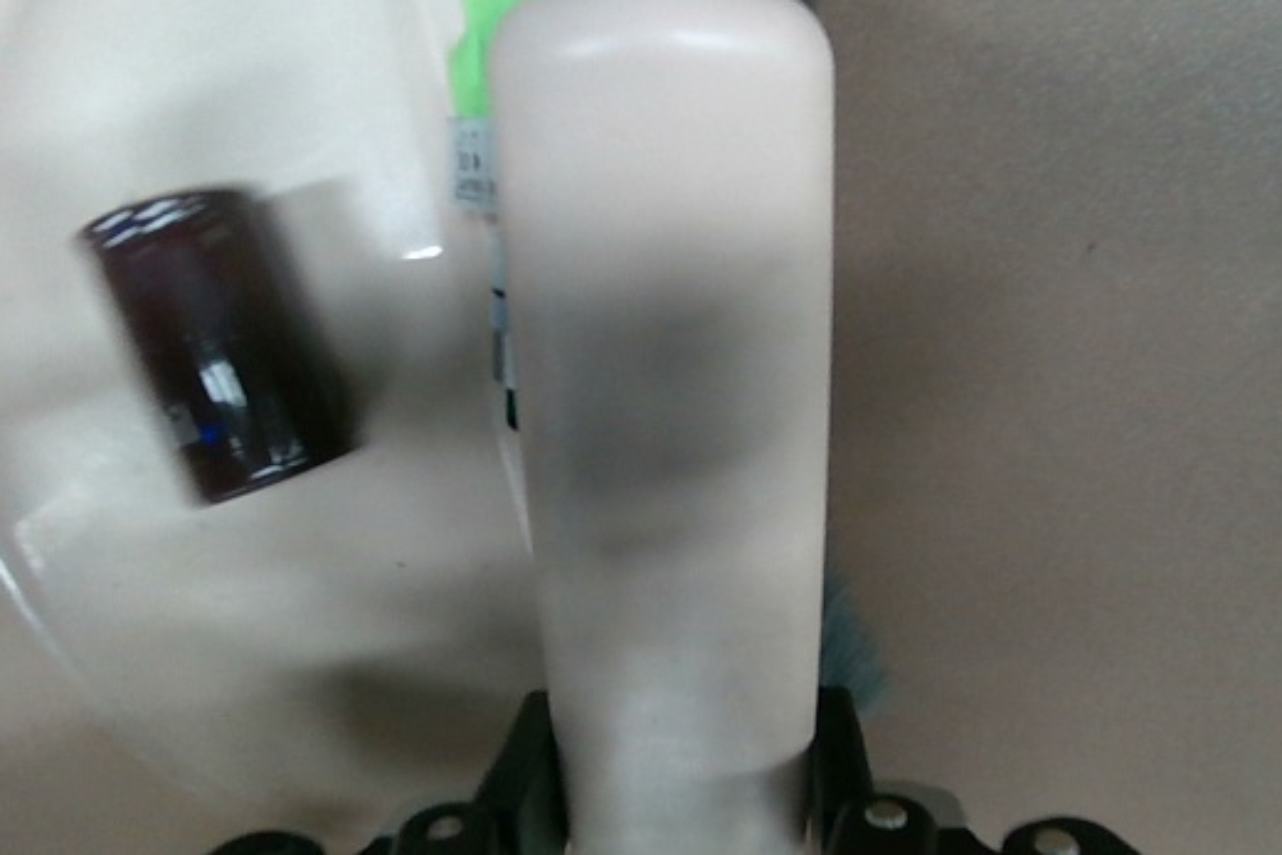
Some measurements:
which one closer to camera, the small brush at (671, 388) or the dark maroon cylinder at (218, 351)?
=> the small brush
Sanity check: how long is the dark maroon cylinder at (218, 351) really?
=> around 5.5 centimetres
